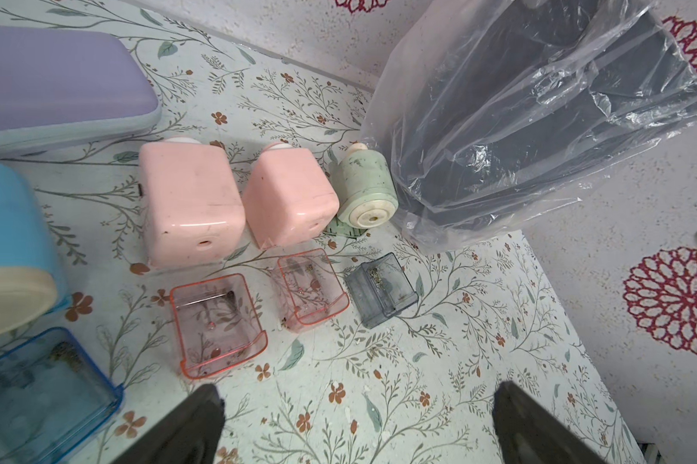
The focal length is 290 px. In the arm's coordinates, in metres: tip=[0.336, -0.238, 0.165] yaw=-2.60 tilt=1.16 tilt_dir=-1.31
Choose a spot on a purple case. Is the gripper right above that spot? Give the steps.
Purple case: pixel (53, 90)
Going straight down, the gripper lands at: (247, 426)
Gap right in the picture ≈ -0.178 m
Gap up in the picture ≈ 0.174 m
Picture right, in the arm's axes = (cos(yaw), sin(yaw)) = (cos(-2.60), sin(-2.60)) = (-0.857, -0.516)
Picture up, in the arm's axes = (-sin(yaw), cos(yaw)) = (0.516, -0.857)
Move = gap right × picture right + gap up × picture up = -0.178 × (-0.857, -0.516) + 0.174 × (0.516, -0.857) = (0.242, -0.057) m
New position = tip + move = (0.336, -0.238) + (0.242, -0.057) = (0.578, -0.295) m
Distance to move = √(0.242² + (-0.057)²) = 0.249 m
Lined up (within 0.02 m)? 0.249 ≥ 0.02, so no
